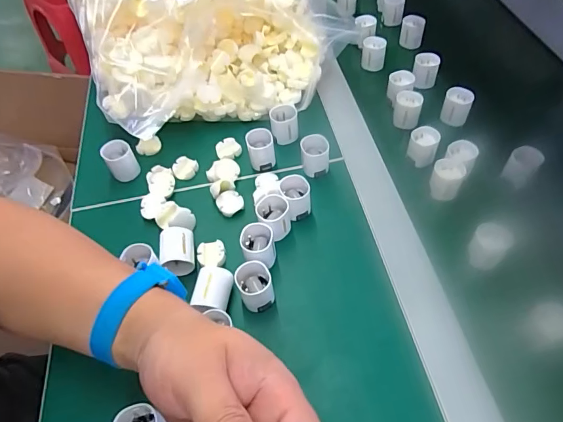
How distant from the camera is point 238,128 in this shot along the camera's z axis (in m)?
0.490

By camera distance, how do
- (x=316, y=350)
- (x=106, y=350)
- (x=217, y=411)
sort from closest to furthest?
1. (x=217, y=411)
2. (x=106, y=350)
3. (x=316, y=350)

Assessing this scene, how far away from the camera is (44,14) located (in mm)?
1427

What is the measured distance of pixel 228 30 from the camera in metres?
0.532

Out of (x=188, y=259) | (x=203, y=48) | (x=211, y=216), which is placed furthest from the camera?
(x=203, y=48)

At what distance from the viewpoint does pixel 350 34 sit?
469mm

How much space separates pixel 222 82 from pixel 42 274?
0.289 metres

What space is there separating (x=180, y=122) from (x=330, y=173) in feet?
0.618

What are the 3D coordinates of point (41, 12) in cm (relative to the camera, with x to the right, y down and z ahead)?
(-80.6, -67.1, 141.8)

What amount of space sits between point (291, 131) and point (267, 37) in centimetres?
15.1

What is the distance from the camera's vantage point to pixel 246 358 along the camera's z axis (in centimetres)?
21.9

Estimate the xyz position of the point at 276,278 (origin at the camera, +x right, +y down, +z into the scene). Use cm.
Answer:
(-0.4, 6.1, 38.3)

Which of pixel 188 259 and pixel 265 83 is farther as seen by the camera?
pixel 265 83

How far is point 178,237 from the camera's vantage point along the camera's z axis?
0.383 meters

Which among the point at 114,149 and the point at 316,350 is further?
the point at 114,149

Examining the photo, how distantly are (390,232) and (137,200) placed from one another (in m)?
0.268

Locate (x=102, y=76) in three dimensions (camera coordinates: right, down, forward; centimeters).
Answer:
(-19.5, -14.7, 46.0)

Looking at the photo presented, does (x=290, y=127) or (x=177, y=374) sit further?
(x=290, y=127)

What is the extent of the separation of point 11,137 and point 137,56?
0.717m

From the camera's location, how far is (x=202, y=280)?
1.168 feet

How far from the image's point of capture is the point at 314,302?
1.220 ft

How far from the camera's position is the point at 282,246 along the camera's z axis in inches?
15.90

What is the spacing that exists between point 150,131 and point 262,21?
8.98 inches
